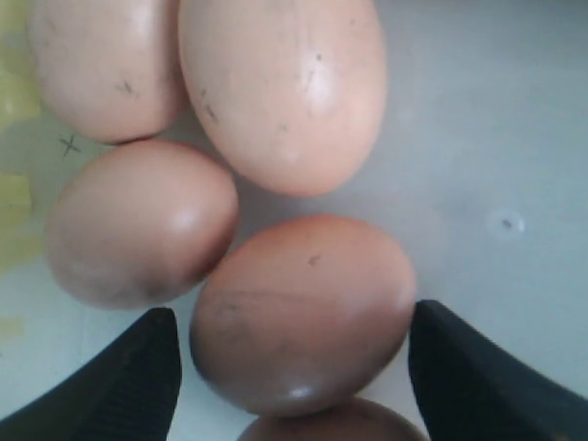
Tell me how far into the scene pixel column 144, row 16 sits, measured from the camera.
a) 186 millimetres
b) 104 millimetres
b
Estimate the camera's range to pixel column 296, row 235.
a) 75 millimetres
b) 157 millimetres
c) 109 millimetres
c
In this picture, how far from the camera is pixel column 523, row 367?
a) 86 millimetres
b) 57 millimetres
a
How far away from the viewer does pixel column 253, row 24 sit?
a) 180 millimetres
b) 259 millimetres
c) 88 millimetres
d) 126 millimetres
c
What's the depth of pixel column 400, row 268 in this frame?
a) 28 millimetres
b) 108 millimetres
c) 215 millimetres
d) 55 millimetres
b
Distance between pixel column 296, row 235 and pixel column 523, row 367 please
a) 92 millimetres
b) 169 millimetres
c) 50 millimetres
d) 309 millimetres
c
